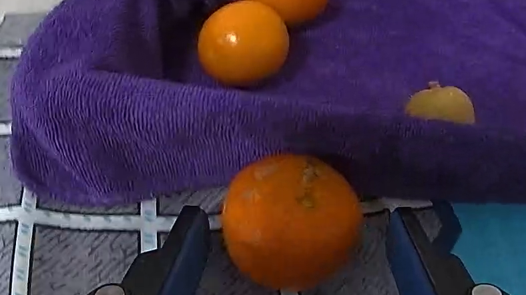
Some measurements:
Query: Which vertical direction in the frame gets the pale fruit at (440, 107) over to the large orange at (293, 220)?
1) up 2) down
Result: 2)
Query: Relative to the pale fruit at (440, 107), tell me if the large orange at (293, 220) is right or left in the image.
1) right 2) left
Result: 2)
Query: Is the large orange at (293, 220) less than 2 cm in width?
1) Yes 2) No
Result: 2)
